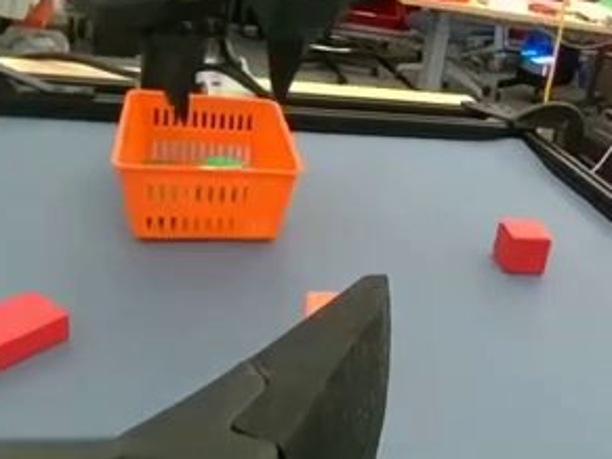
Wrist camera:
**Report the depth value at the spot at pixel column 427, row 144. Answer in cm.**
68.2

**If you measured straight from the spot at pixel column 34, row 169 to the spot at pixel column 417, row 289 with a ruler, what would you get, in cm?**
29.5

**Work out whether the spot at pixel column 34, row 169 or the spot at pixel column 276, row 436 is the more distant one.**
spot at pixel column 34, row 169

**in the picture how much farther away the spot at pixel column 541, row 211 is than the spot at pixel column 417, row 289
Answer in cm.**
12.5

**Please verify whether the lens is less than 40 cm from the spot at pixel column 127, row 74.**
no

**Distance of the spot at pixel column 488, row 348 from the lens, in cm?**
38.5

